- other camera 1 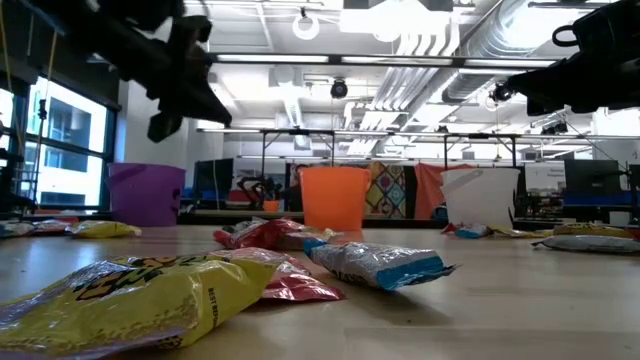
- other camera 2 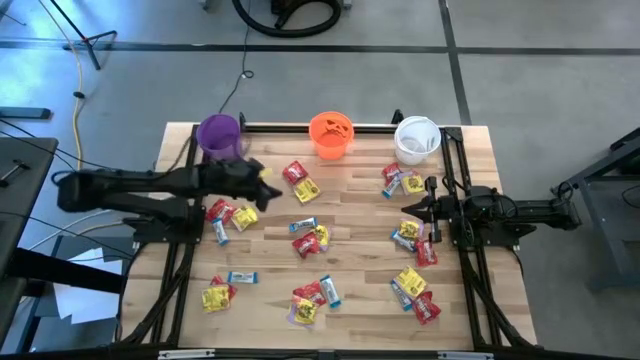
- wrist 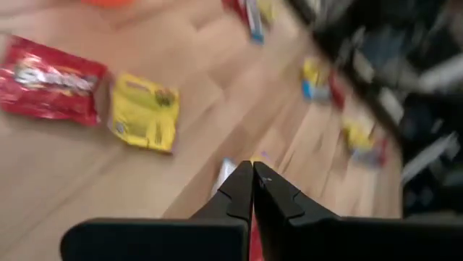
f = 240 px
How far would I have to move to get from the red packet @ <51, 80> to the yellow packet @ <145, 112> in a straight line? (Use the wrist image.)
8 centimetres
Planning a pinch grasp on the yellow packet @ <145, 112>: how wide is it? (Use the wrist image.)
7 centimetres
